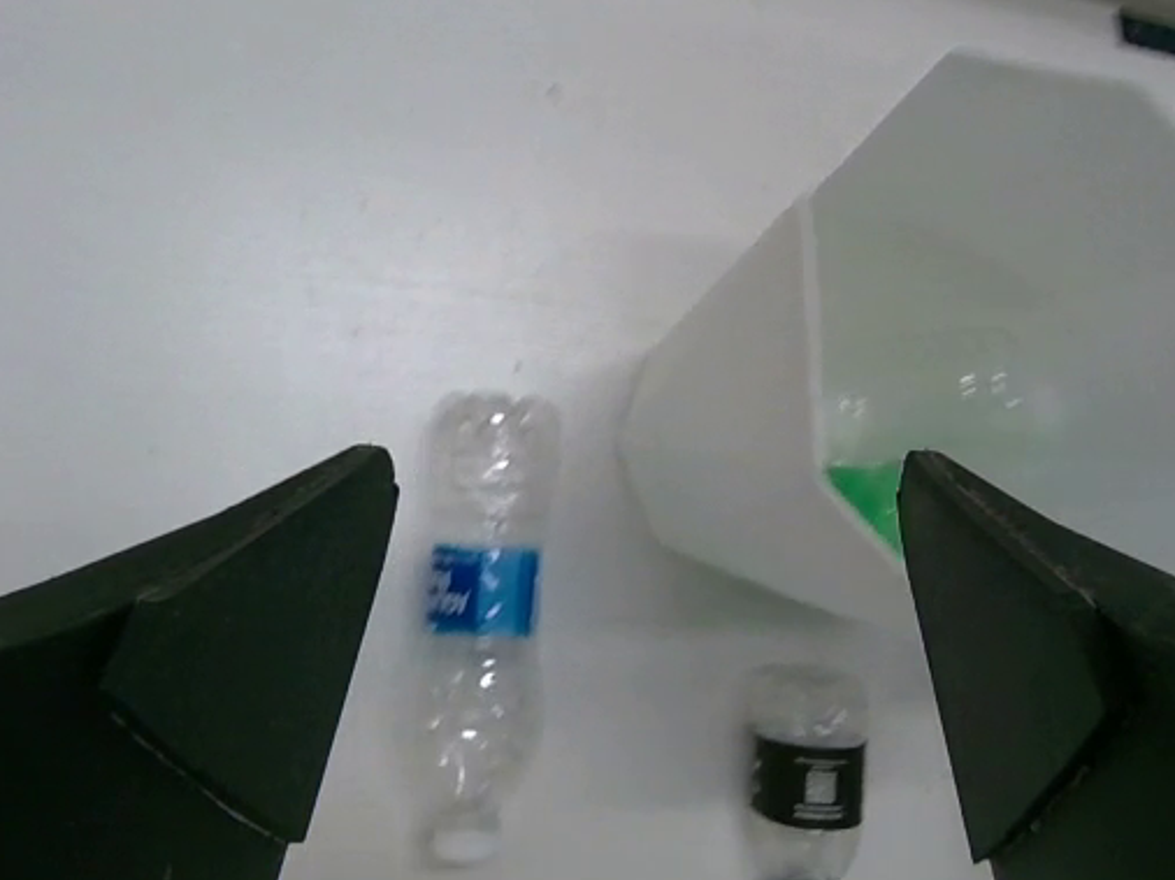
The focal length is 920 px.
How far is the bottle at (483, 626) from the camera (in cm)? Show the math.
Real size: about 24.5 cm
Edge pixels: (468, 862), (499, 396)
Size in the image = sqrt((499 - 468)^2 + (862 - 396)^2) = 467 px
Distance from the camera = focal length * real size / size in the image = 920 * 24.5 / 467 = 48.3 cm
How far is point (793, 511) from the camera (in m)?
0.295
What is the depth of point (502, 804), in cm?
48.0
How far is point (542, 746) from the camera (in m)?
0.492
